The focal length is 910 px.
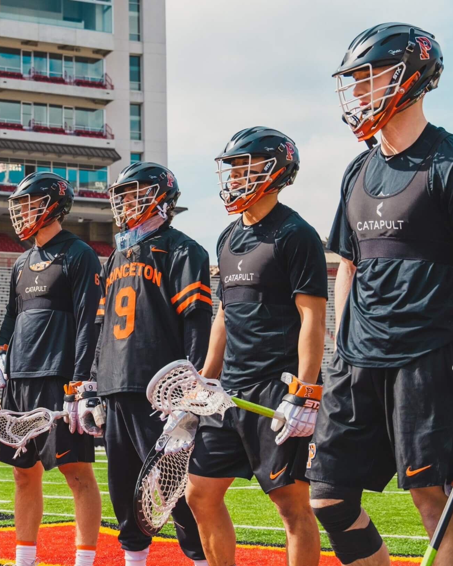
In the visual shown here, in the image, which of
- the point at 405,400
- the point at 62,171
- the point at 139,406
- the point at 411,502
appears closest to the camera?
the point at 405,400

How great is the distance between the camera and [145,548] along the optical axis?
5.09 m

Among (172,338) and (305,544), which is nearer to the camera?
(305,544)

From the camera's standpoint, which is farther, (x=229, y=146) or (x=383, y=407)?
(x=229, y=146)

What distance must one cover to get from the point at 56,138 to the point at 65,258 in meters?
47.1

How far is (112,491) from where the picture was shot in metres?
5.18

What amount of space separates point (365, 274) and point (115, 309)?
2.08 m

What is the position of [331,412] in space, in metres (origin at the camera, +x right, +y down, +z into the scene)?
(0.40, 0.50, 3.47)

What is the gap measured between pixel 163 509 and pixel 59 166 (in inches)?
1950

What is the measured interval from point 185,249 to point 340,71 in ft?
5.81

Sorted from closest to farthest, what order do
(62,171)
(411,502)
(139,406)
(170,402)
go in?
(170,402) → (139,406) → (411,502) → (62,171)

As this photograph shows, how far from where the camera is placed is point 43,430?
541 cm

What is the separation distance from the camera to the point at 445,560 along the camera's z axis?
10.6ft

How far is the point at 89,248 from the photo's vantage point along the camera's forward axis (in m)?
5.89

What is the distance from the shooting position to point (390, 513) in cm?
968

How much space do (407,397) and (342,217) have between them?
0.86m

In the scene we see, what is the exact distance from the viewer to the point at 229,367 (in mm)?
4486

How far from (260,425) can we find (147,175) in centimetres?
178

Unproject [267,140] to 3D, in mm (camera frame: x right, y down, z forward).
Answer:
(202, -704, 4560)

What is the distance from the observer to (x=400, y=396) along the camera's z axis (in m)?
3.30

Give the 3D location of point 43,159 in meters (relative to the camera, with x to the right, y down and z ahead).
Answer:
(-10.53, -7.07, 52.24)

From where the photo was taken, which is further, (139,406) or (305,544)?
(139,406)

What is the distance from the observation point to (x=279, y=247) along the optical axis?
14.5 feet
